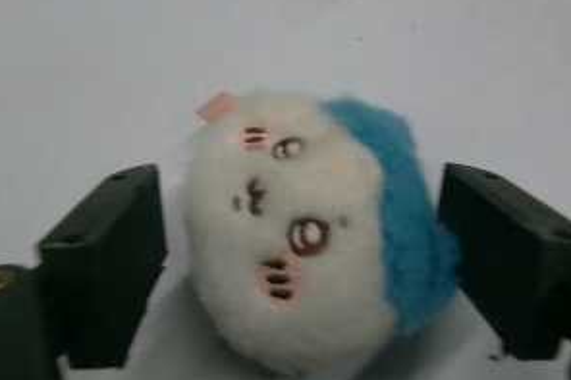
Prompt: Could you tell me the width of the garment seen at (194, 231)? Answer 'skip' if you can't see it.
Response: skip

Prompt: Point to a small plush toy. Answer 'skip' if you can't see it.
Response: (309, 236)

